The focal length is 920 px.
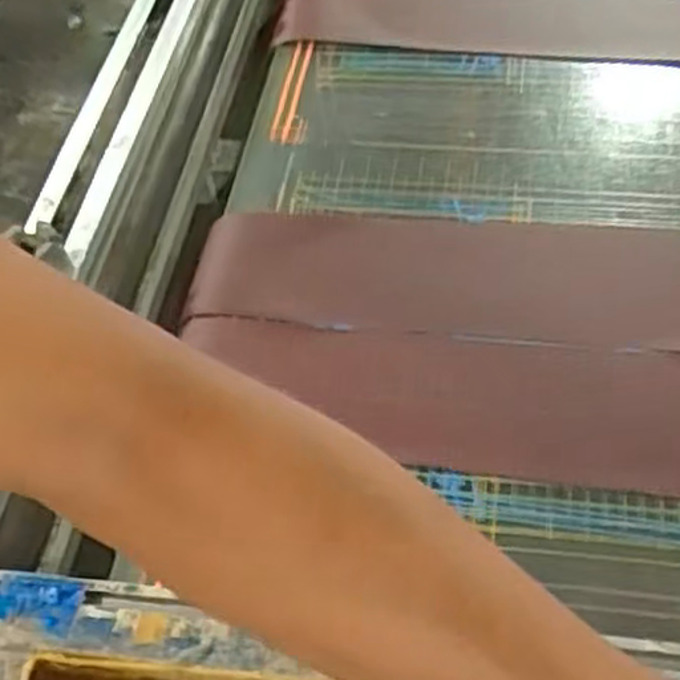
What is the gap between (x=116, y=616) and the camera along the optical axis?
1.510 feet

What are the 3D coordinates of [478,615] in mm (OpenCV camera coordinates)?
(43, 85, 280)

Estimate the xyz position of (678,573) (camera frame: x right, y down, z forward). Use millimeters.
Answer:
(179, 124, 478)

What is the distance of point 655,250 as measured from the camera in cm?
61.4

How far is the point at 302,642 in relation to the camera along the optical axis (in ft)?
0.946

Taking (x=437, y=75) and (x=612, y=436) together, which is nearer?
(x=612, y=436)

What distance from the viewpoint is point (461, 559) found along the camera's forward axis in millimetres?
286

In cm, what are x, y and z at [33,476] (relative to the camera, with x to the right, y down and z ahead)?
(-9.1, 4.1, 27.5)

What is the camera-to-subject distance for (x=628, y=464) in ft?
1.733

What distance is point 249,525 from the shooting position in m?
0.282

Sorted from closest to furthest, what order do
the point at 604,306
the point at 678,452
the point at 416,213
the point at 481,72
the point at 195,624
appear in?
the point at 195,624
the point at 678,452
the point at 604,306
the point at 416,213
the point at 481,72

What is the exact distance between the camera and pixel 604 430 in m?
0.542

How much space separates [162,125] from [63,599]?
15.53 inches

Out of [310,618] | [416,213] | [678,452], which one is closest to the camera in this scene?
[310,618]

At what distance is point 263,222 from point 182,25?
0.776 ft

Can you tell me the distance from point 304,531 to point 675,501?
0.971 ft

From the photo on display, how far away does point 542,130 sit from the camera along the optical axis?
2.269 ft

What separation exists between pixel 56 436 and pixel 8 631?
23.7 cm

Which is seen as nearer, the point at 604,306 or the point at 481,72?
the point at 604,306

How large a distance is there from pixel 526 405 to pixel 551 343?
0.046 m

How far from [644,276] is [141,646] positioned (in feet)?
1.257

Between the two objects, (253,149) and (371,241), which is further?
(253,149)

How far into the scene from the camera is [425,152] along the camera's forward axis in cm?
68.7
